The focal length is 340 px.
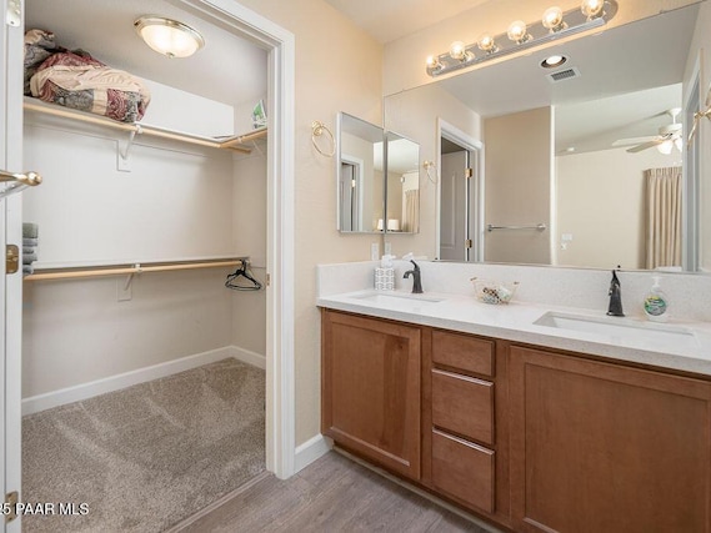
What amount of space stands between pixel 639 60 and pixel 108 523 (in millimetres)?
3010

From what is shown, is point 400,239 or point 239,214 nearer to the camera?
point 400,239

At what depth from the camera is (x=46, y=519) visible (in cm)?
146

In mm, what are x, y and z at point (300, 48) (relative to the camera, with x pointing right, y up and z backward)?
(-281, 1125, -1773)

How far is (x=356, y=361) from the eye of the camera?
1.72 meters

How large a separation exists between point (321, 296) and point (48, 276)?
68.1 inches

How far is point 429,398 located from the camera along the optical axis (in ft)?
4.79

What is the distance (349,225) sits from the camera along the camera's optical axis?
2.06m

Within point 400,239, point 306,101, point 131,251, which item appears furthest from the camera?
point 131,251

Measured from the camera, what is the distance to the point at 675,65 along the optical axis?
1.42 meters

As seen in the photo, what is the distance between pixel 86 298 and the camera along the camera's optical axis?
259 centimetres

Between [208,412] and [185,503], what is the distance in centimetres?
88

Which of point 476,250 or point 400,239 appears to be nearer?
point 476,250

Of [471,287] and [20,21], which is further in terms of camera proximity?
[471,287]

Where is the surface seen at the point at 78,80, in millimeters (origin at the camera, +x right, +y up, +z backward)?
(-1750, 1176, -2207)

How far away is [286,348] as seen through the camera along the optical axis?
1.73 m

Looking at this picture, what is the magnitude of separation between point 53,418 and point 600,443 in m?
3.04

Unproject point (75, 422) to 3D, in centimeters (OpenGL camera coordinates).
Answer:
(-179, -100, -224)

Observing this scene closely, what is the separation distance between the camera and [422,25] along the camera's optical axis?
6.84 feet

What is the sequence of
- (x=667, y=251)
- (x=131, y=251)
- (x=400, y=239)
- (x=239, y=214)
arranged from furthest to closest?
(x=239, y=214) > (x=131, y=251) > (x=400, y=239) > (x=667, y=251)

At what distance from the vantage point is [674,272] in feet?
4.53

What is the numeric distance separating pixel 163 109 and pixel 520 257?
3.00 meters

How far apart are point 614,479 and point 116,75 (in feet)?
11.0
